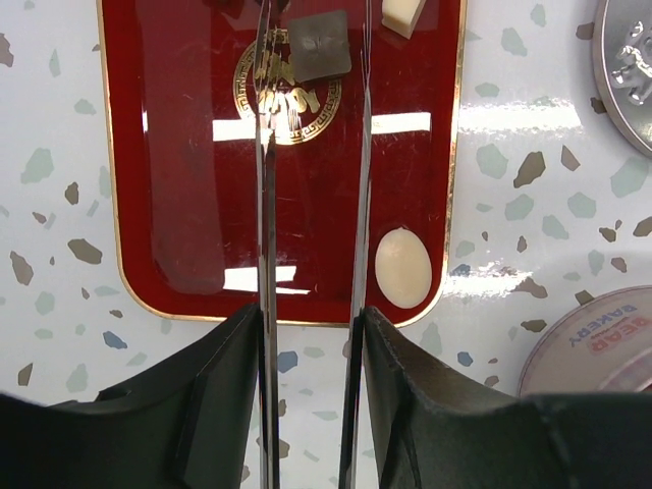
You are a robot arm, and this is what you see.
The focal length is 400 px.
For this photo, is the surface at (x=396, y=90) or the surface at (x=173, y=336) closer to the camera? the surface at (x=396, y=90)
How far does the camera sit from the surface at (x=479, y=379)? approx. 22.6 cm
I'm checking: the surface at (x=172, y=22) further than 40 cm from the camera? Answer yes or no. no
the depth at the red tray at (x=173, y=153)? approx. 21.0 cm
